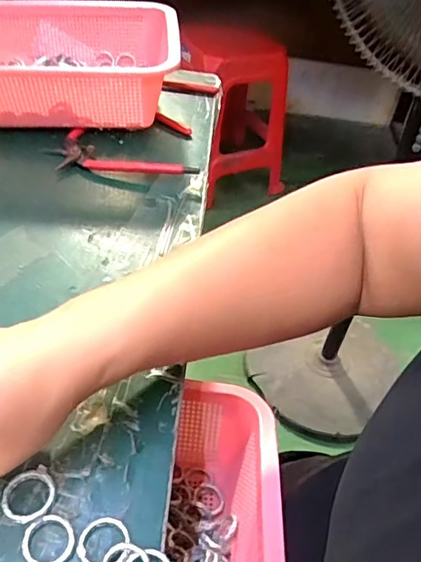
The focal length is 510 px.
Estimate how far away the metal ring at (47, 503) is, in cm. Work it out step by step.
Edges: (29, 470), (29, 523)
True span: about 2.7 cm
Apparent span = 523 - 470 = 53 px
Depth = focal length * true span / apparent span = 510 * 2.7 / 53 = 26.0 cm
